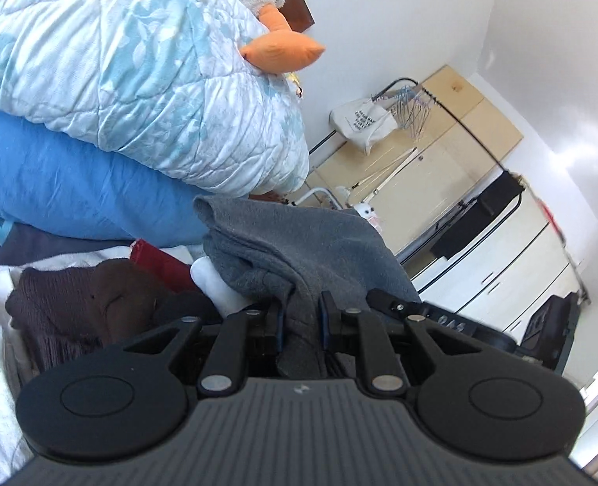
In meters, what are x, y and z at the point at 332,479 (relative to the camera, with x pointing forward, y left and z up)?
(0.036, -0.005, -0.039)

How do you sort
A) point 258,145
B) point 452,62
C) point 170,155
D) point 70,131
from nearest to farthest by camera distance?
point 70,131 < point 170,155 < point 258,145 < point 452,62

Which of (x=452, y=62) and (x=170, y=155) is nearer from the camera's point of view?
(x=170, y=155)

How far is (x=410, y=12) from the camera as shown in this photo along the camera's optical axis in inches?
40.68

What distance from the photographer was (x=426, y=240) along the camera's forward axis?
5.409ft

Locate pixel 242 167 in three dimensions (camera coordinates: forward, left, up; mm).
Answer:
(301, 60, 80)

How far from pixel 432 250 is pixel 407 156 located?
710 millimetres

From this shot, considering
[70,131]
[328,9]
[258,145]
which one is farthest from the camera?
[328,9]

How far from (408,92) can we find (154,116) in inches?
64.43

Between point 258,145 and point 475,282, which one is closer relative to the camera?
point 258,145

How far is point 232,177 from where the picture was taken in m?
0.306

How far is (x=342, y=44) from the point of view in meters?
1.049

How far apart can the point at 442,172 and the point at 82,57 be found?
75.07 inches

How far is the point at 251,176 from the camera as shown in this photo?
318 millimetres

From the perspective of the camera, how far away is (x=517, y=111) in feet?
6.230

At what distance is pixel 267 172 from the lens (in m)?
0.328

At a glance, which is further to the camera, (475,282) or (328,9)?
(475,282)

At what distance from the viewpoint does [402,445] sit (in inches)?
1.64

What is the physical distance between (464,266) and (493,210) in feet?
1.436

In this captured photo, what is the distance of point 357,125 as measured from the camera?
1.477 m

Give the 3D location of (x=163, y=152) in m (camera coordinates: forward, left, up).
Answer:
(0.236, 0.123, 0.081)

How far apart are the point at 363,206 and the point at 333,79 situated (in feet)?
2.061

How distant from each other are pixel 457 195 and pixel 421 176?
26.4 centimetres
